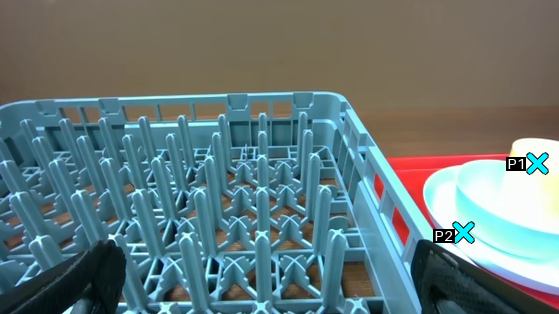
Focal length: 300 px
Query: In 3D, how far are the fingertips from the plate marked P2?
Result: 29.8 centimetres
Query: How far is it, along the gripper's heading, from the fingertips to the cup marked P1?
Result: 16.7 centimetres
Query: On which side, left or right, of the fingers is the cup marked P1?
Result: right
